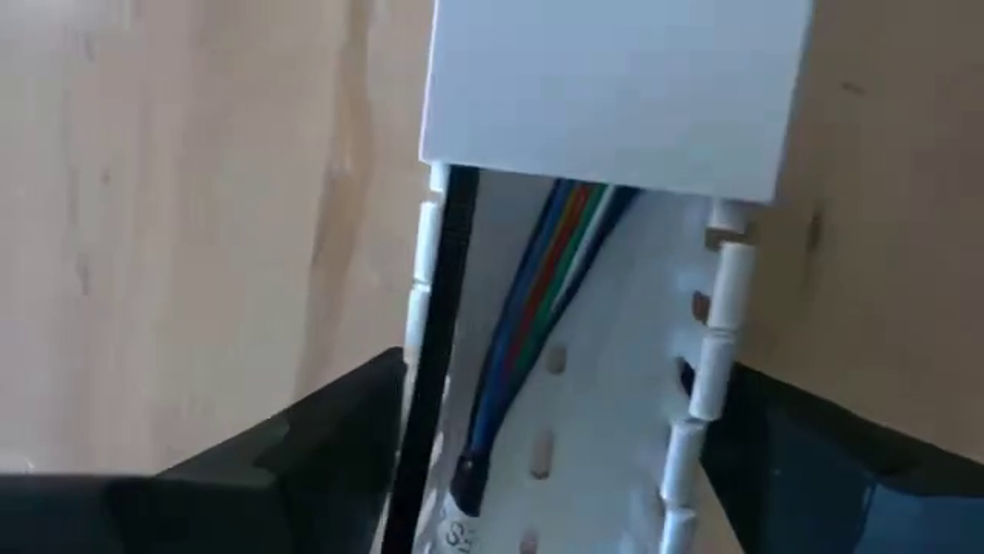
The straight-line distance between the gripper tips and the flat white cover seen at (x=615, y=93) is 60mm.
